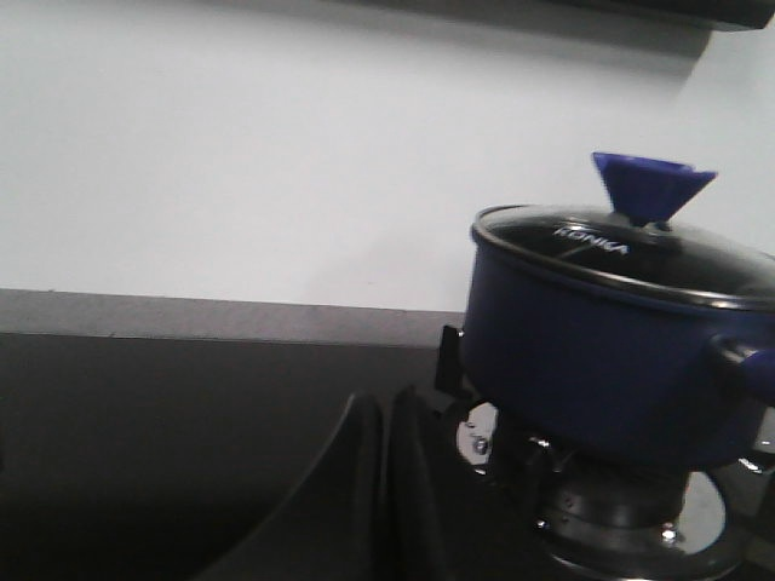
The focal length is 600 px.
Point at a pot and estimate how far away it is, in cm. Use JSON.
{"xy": [620, 326], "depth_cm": 25.2}
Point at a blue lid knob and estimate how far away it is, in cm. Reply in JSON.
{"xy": [647, 188], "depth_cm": 28.9}
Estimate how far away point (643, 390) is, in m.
0.257
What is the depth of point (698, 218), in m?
0.627
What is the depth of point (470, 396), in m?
0.416
